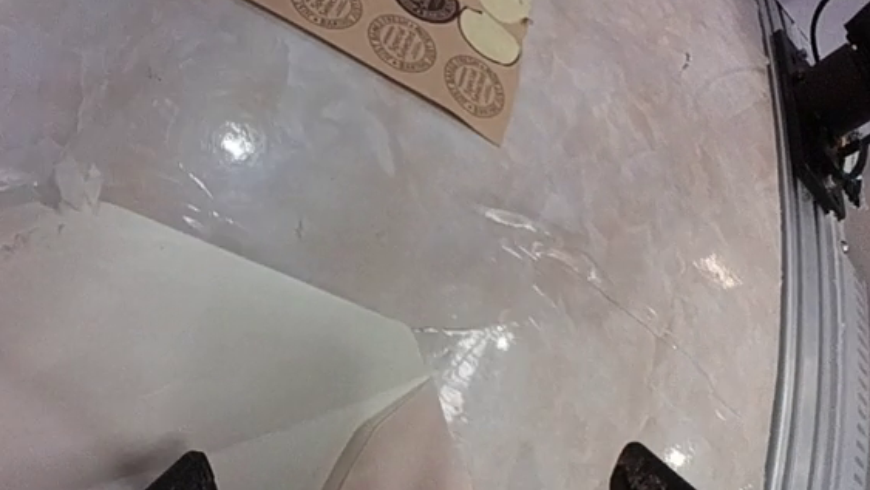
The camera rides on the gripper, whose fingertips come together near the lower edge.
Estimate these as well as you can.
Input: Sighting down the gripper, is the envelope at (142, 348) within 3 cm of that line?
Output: no
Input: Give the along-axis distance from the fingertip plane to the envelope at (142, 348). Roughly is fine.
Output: 2 cm
